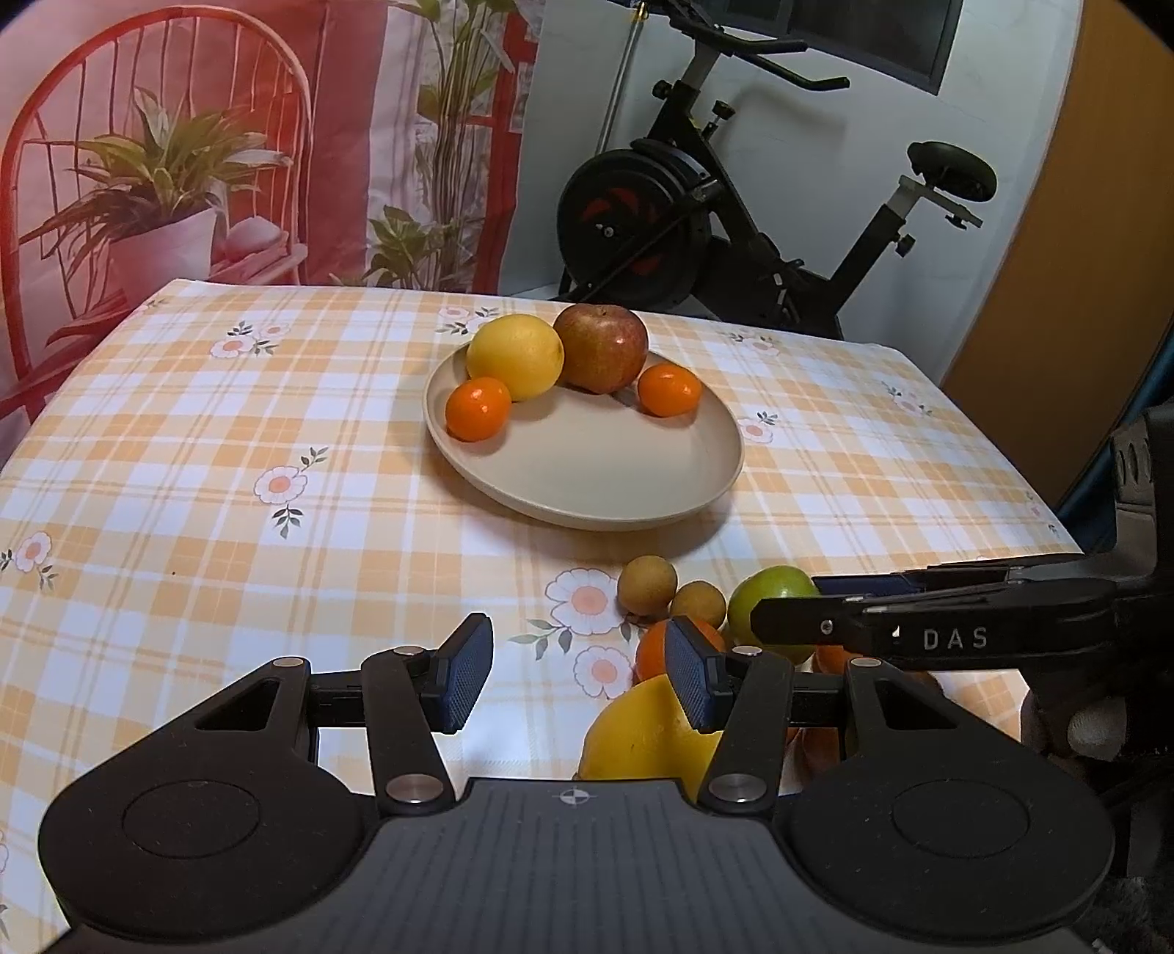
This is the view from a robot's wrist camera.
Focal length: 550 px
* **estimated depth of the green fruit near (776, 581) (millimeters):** 225
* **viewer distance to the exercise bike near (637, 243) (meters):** 1.327
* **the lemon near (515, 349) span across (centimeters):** 5.9
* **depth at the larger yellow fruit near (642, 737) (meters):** 0.146
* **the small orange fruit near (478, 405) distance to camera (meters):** 0.304
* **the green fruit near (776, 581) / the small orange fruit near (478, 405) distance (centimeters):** 18.5
